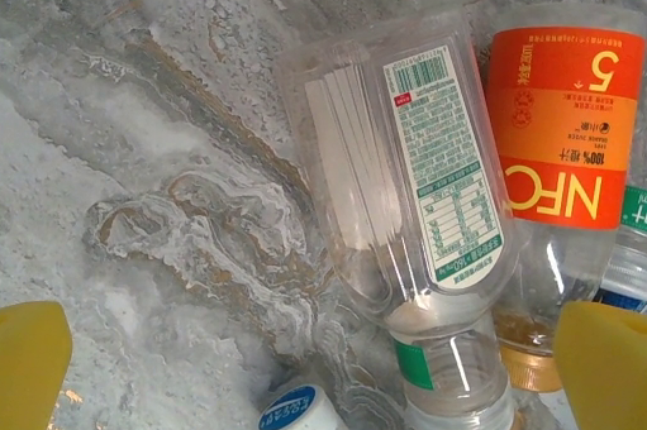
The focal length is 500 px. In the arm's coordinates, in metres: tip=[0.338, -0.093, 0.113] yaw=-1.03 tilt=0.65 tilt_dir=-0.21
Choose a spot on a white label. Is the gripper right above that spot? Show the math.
White label: pixel (453, 199)
Going straight down, the gripper lands at: (187, 244)
Gap right in the image ≈ 0.070 m
Gap up in the image ≈ 0.018 m
Image right, in the arm's axes = (cos(yaw), sin(yaw)) = (cos(-1.03), sin(-1.03)) = (0.515, -0.857)
Image up, in the arm's axes = (-sin(yaw), cos(yaw)) = (0.857, 0.515)
Move = gap right · image right + gap up · image up = 0.070 · (0.515, -0.857) + 0.018 · (0.857, 0.515) = (0.051, -0.051) m
Goal = tip + move = (0.338, -0.093) + (0.051, -0.051) = (0.389, -0.144) m
Distance to move = √(0.051² + (-0.051)²) = 0.072 m
Lined up (within 0.02 m)? 0.072 ≥ 0.02, so no
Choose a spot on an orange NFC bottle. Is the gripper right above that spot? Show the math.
Orange NFC bottle: pixel (566, 66)
Going straight down, the gripper lands at: (187, 244)
Gap right in the image ≈ 0.130 m
Gap up in the image ≈ 0.064 m
Image right, in the arm's axes = (cos(yaw), sin(yaw)) = (cos(-1.03), sin(-1.03)) = (0.515, -0.857)
Image up, in the arm's axes = (-sin(yaw), cos(yaw)) = (0.857, 0.515)
Move = gap right · image right + gap up · image up = 0.130 · (0.515, -0.857) + 0.064 · (0.857, 0.515) = (0.122, -0.078) m
Goal = tip + move = (0.338, -0.093) + (0.122, -0.078) = (0.460, -0.171) m
Distance to move = √(0.122² + (-0.078)²) = 0.145 m
Lined up (within 0.02 m)? 0.145 ≥ 0.02, so no
